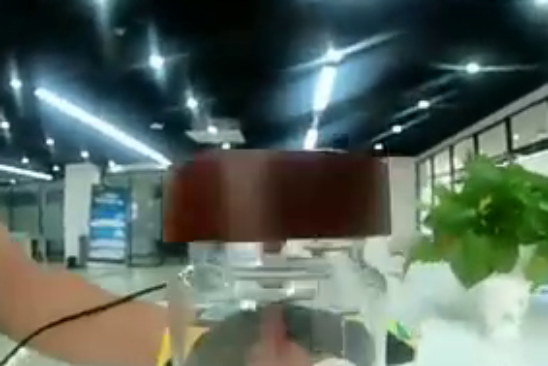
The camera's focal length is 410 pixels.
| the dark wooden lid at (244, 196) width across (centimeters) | 2.3 |
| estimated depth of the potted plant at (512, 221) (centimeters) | 59.1 |
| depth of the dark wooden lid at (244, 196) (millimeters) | 106 |
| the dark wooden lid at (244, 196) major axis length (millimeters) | 66 |
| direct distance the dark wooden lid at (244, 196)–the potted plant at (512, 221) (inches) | 23.5 |
